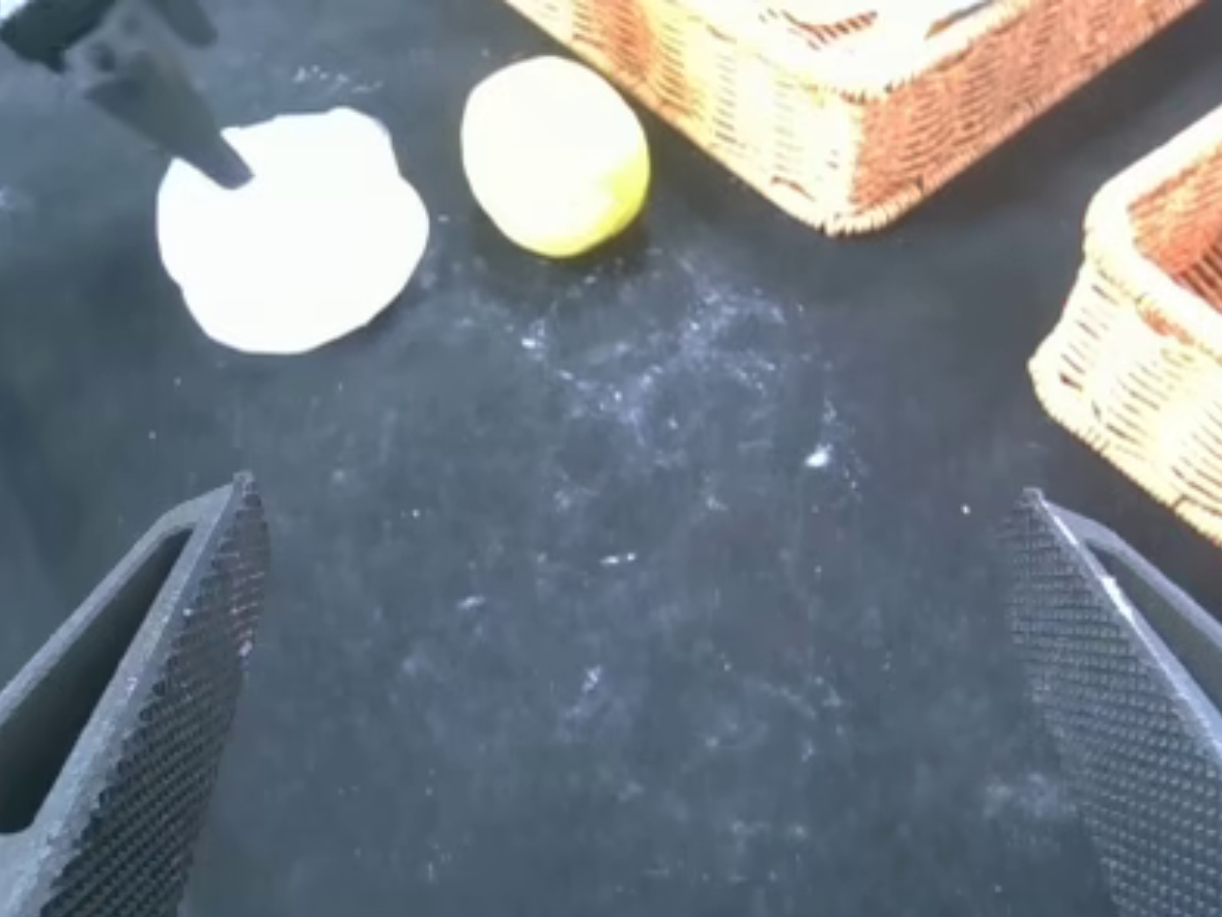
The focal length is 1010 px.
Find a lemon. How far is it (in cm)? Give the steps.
Location: (551, 138)
Opposite edges: (510, 65), (599, 243)
Size in the image = sqrt((599 - 510)^2 + (243 - 65)^2) = 199 px
Real size: about 7.6 cm
Depth = focal length * real size / size in the image = 1010 * 7.6 / 199 = 38.6 cm
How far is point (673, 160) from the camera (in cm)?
41.6
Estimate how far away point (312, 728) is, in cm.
32.2
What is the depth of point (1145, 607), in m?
0.104
